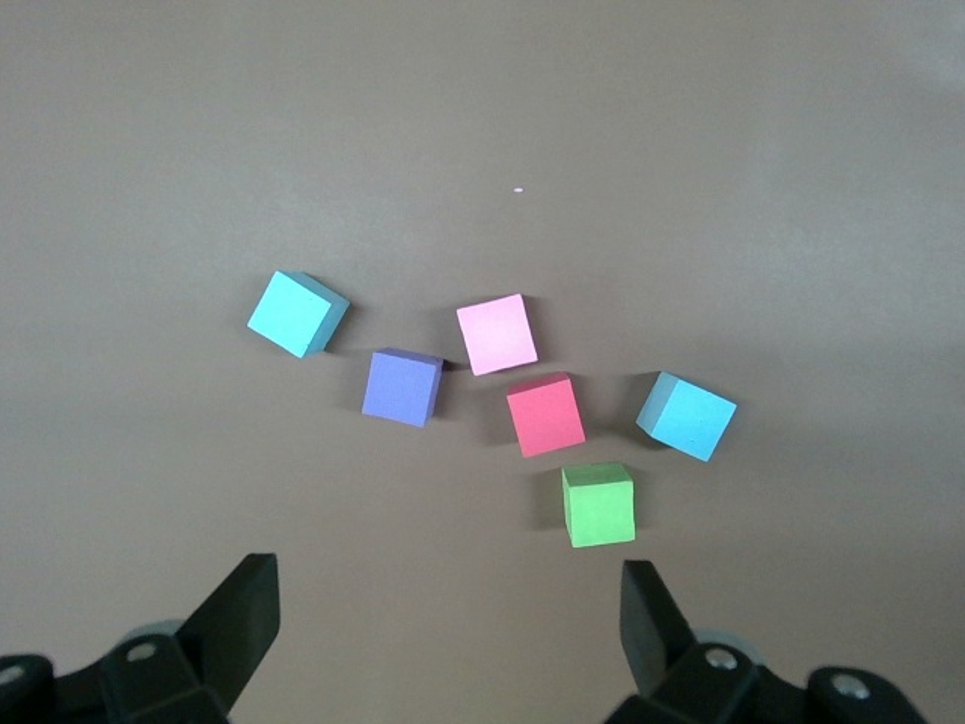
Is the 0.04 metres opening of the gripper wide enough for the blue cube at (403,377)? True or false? False.
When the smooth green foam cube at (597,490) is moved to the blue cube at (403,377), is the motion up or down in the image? Up.
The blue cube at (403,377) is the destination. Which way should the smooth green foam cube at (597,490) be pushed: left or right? Left.
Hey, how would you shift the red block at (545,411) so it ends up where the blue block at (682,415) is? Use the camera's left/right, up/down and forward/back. Right: 0.12 metres, down: 0.00 metres and back: 0.01 metres.
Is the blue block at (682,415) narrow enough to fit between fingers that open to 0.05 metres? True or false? False.
